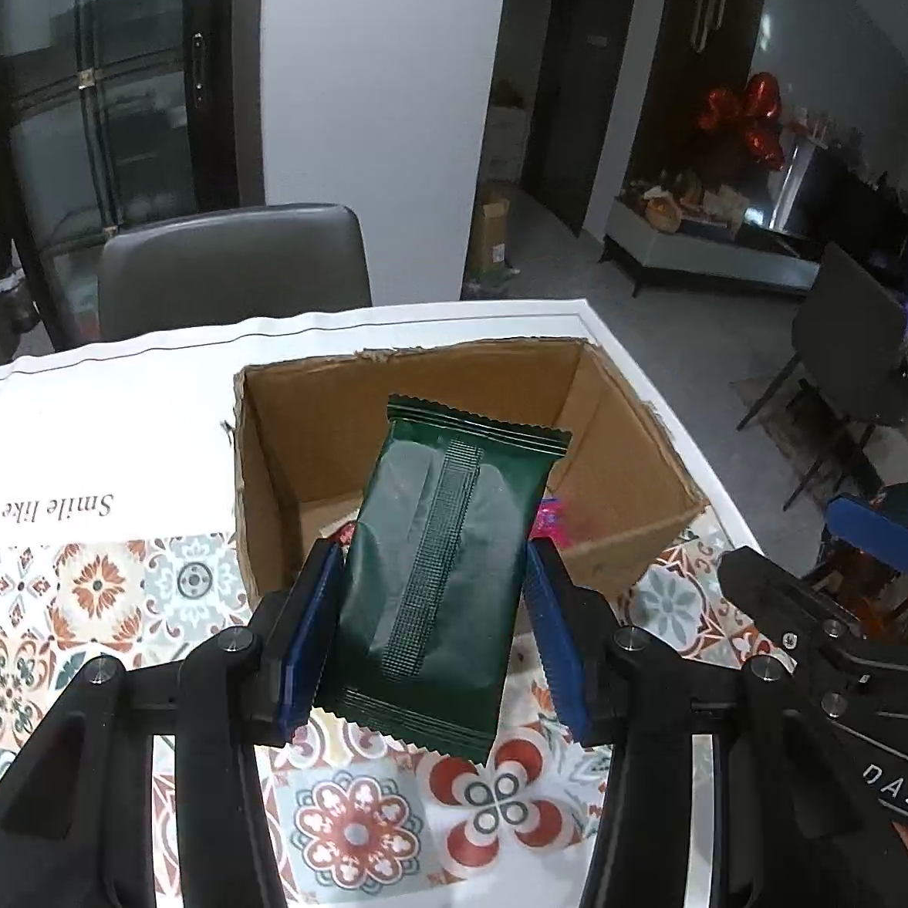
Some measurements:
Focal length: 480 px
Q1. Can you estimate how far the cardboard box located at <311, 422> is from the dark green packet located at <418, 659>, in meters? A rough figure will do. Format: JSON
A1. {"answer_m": 0.22}

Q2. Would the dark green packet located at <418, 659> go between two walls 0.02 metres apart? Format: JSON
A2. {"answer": false}

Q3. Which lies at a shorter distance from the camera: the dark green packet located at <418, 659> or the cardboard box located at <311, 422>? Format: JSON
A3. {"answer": "dark green packet"}

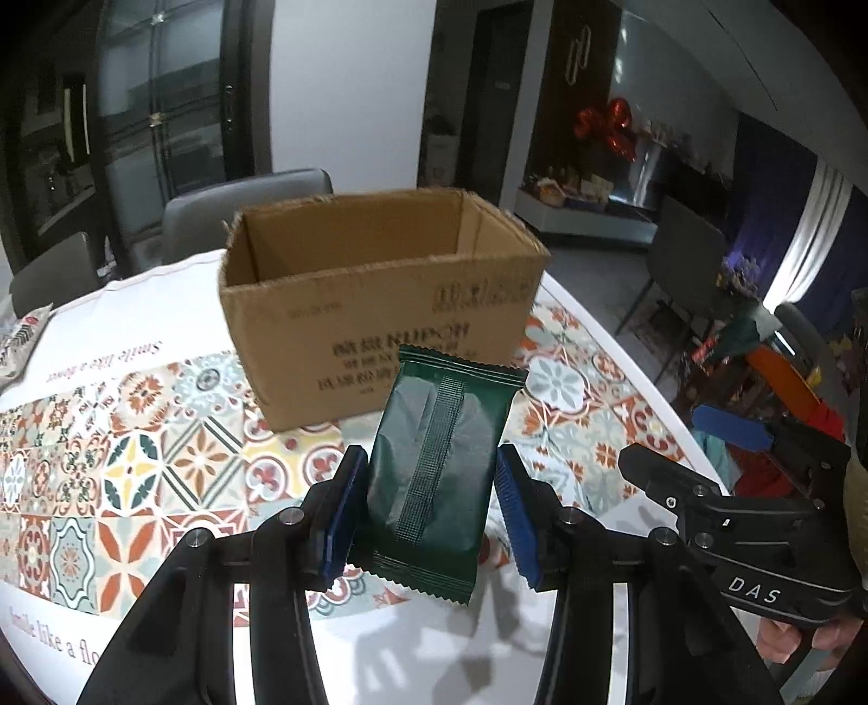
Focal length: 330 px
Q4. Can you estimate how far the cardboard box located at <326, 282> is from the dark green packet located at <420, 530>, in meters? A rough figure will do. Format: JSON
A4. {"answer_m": 0.14}

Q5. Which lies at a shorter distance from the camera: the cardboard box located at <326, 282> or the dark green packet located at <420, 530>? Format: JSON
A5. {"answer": "dark green packet"}

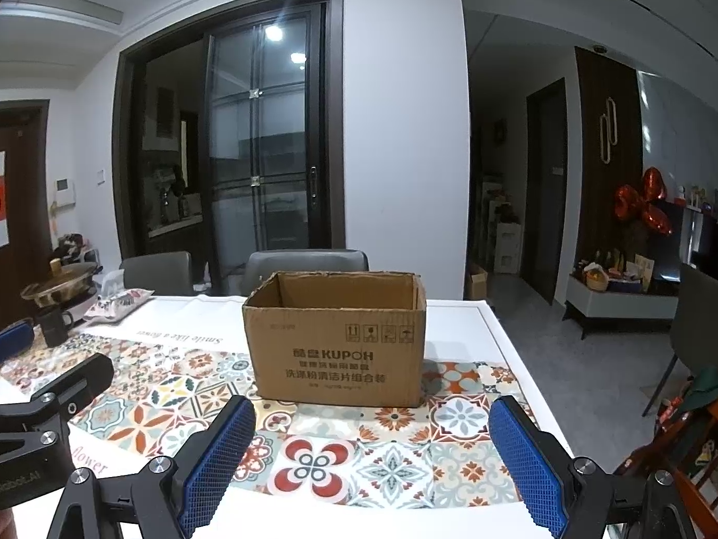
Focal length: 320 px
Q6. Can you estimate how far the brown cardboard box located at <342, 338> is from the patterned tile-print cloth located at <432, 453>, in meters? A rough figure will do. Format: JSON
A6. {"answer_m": 0.18}

